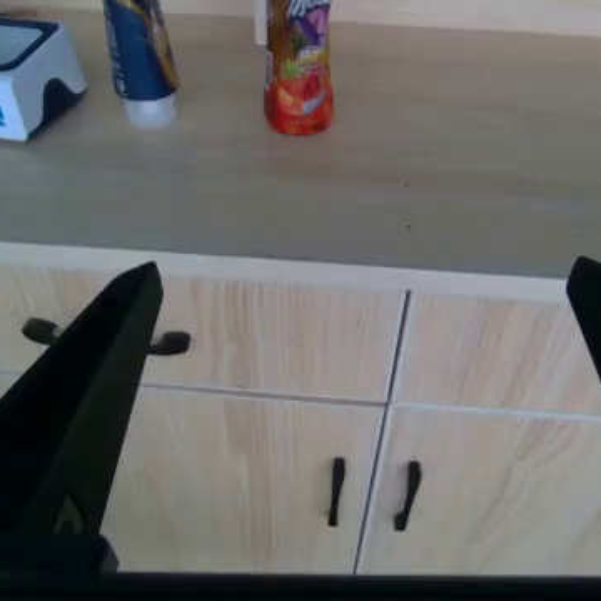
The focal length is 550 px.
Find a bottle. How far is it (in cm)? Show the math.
Location: (299, 94)
Edge pixels: (267, 67), (329, 67)
Span in the image = 329 - 267 = 62 px
Real span ≈ 5.2 cm
Depth = focal length * real span / span in the image = 550 * 5.2 / 62 = 46.1 cm
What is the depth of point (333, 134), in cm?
50.3
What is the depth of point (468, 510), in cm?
65.2
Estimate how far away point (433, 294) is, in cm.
39.4
